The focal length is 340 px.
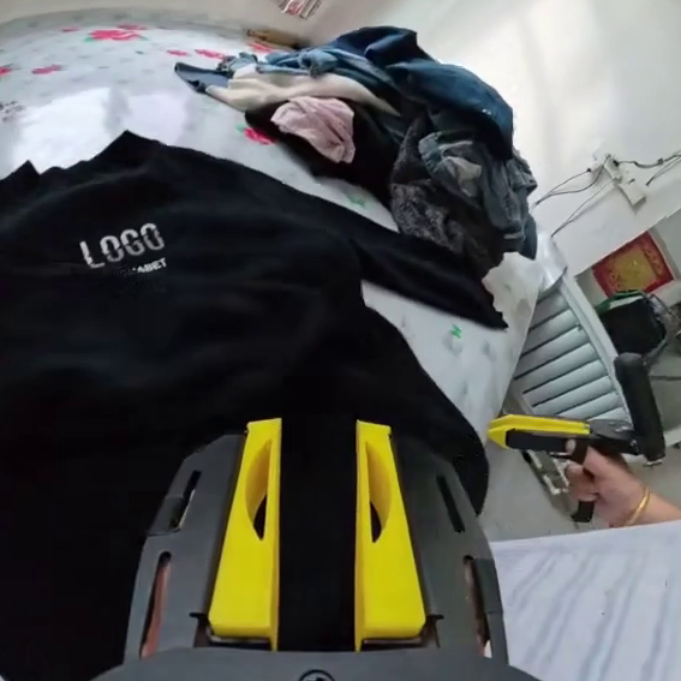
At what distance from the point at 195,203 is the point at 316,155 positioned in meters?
0.51

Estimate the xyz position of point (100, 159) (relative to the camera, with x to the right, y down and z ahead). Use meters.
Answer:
(-0.450, -0.385, 0.525)

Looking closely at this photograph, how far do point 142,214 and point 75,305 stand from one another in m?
0.21

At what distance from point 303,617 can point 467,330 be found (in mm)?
790

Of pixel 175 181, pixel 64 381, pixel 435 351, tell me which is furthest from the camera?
pixel 435 351

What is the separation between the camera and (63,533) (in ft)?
0.72

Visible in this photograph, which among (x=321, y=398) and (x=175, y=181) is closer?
(x=321, y=398)

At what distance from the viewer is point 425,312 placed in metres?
0.80

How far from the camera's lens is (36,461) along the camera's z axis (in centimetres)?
24.0

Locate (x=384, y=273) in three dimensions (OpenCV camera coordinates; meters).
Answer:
(0.097, -0.151, 0.751)

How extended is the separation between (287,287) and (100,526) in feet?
1.21

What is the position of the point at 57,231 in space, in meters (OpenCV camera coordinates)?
(-0.404, -0.188, 0.387)

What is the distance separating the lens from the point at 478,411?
2.357 feet

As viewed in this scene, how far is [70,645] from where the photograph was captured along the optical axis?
0.515 feet

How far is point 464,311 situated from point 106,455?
0.87 m

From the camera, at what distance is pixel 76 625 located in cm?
17.4

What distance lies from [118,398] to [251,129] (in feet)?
3.06

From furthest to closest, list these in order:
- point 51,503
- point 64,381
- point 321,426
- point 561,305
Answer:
point 561,305 → point 321,426 → point 64,381 → point 51,503

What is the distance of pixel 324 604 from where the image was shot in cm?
28.5

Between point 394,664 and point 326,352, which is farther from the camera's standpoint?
point 326,352

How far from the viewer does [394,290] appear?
77.4cm

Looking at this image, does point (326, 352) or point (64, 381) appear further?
point (326, 352)

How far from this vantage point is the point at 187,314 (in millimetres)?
398
